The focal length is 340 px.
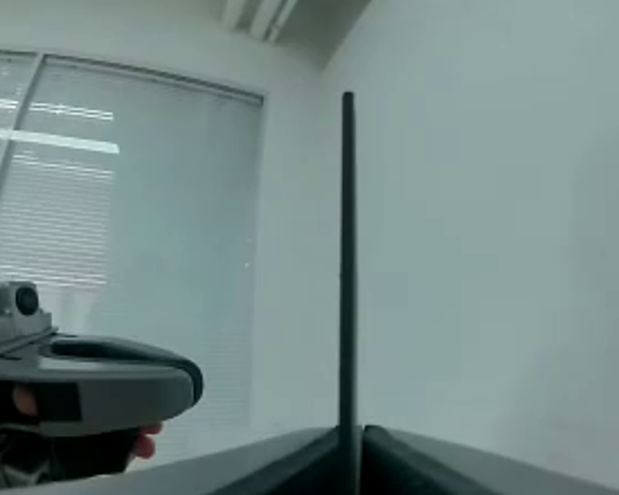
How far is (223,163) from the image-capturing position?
1437mm

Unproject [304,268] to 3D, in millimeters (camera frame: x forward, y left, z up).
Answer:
(1444, 20, -90)

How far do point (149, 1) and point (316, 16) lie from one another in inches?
36.03

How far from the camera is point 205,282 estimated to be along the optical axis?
130.7 centimetres

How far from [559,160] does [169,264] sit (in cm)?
126.1

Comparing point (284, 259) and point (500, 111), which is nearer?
point (500, 111)

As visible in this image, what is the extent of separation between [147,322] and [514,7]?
1.47 m

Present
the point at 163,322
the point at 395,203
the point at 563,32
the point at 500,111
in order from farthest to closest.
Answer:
1. the point at 163,322
2. the point at 395,203
3. the point at 500,111
4. the point at 563,32

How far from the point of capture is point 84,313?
44.03 inches

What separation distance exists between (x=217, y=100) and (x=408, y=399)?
143.2cm

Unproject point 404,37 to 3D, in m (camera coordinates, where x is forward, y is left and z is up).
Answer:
(1.046, -0.308, 0.732)

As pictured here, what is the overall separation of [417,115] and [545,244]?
0.56 meters

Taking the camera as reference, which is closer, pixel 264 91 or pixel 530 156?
pixel 530 156

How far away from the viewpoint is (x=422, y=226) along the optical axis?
0.85m

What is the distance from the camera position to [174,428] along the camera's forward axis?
1135 millimetres

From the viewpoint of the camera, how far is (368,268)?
3.392 feet

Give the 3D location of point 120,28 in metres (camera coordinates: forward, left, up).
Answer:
(1.380, 0.906, 1.027)

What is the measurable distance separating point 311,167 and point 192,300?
784 mm

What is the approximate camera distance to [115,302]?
46.00 inches

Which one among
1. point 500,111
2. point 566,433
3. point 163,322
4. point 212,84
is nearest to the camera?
point 566,433

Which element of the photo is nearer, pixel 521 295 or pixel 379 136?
pixel 521 295

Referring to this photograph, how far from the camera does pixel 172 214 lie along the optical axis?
1.31 metres

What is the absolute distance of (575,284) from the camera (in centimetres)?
46.4
